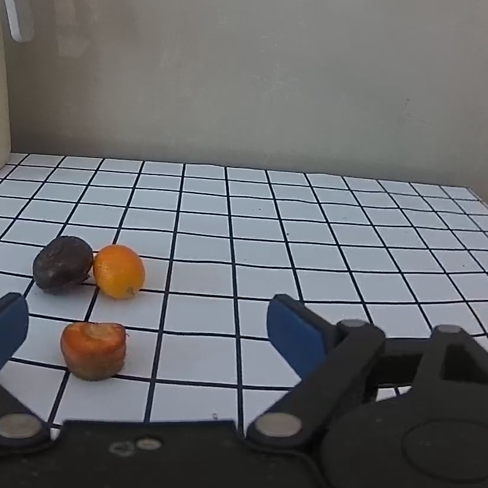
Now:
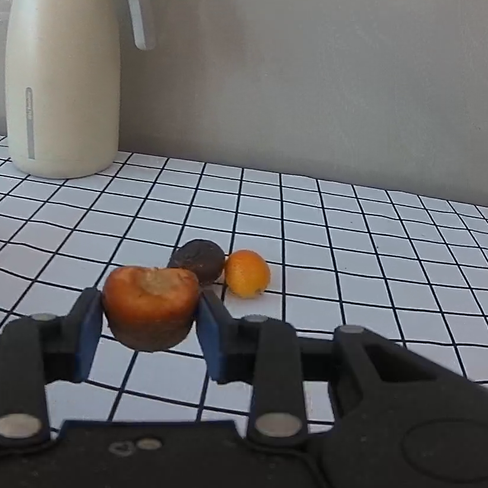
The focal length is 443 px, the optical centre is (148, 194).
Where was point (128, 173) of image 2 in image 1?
[20, 174]
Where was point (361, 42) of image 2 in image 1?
[264, 16]
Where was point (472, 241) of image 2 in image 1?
[405, 220]
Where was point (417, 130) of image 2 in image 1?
[336, 107]
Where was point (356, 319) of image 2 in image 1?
[252, 317]
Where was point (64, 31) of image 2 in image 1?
out of view
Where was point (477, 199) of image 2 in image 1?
[412, 176]
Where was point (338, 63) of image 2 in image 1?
[241, 40]
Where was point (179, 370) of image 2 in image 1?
[31, 382]
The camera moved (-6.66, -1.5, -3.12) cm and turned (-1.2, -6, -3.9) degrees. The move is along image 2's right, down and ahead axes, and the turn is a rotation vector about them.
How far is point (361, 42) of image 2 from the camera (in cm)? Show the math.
Match in image 1: (264, 16)
Lens distortion: too large to triangulate
Depth by eye ≈ 47.2 cm
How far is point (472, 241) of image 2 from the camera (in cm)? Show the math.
Match in image 1: (405, 220)
Lens distortion: too large to triangulate
Depth by eye ≈ 39.9 cm
